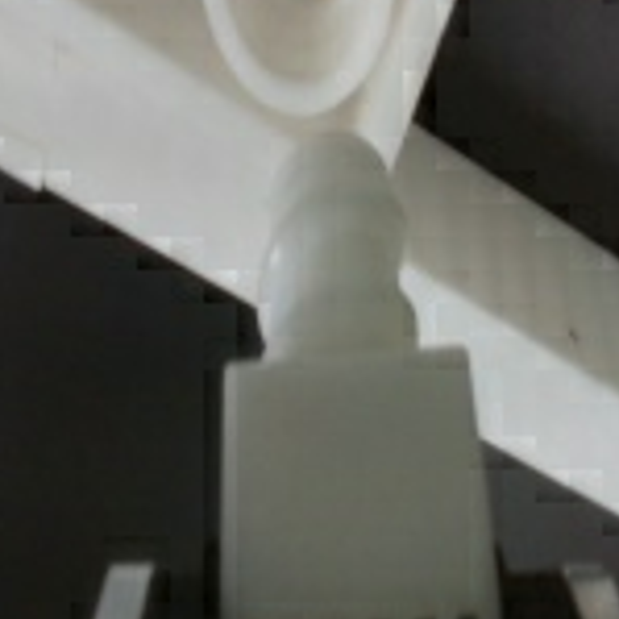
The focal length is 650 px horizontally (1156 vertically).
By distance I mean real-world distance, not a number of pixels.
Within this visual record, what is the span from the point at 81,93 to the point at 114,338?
0.07 meters

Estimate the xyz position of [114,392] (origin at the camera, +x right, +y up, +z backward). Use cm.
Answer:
(-5.9, -1.4, -19.8)

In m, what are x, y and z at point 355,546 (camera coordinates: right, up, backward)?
(0.005, -0.014, -0.070)

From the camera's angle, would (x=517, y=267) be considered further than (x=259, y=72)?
Yes

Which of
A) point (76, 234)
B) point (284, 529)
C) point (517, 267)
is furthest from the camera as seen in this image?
point (76, 234)

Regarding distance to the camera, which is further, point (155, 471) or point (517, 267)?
point (155, 471)

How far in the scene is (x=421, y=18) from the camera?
0.368 ft

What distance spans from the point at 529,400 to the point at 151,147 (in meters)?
0.09

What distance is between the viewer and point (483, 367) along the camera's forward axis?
147 mm

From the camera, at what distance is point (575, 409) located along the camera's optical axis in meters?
0.15

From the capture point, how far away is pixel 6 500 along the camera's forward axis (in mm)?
221

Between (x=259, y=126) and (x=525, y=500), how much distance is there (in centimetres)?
12.8

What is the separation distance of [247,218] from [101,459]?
101 millimetres

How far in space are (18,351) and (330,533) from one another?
149 millimetres

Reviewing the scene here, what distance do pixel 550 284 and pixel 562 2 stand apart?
0.04 m

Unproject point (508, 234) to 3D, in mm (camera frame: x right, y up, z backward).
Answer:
(46, 10, -151)

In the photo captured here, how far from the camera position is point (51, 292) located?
0.18 m

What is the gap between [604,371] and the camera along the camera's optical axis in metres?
0.15

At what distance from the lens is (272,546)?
0.07 metres

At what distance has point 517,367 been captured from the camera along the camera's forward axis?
147 mm

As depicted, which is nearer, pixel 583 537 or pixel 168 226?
pixel 168 226

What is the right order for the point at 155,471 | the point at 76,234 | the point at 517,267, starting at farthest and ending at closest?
the point at 155,471, the point at 76,234, the point at 517,267

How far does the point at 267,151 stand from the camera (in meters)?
0.13
